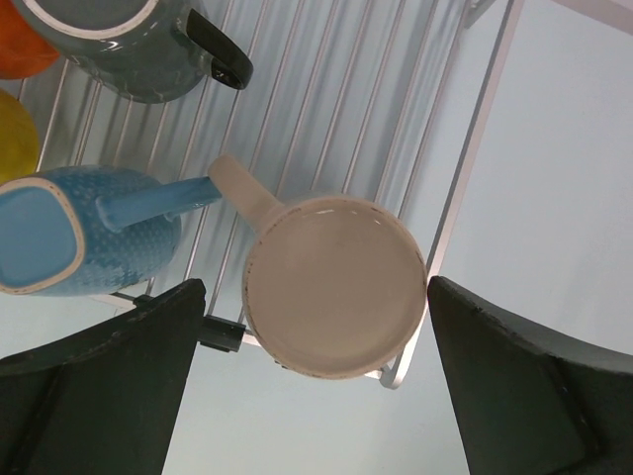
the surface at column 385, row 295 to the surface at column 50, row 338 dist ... 30.5 cm
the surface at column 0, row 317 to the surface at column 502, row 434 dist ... 38.0 cm
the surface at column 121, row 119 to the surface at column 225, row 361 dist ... 21.8 cm
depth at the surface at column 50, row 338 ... 32.0 cm
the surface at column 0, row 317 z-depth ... 31.4 cm
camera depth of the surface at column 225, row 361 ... 33.6 cm
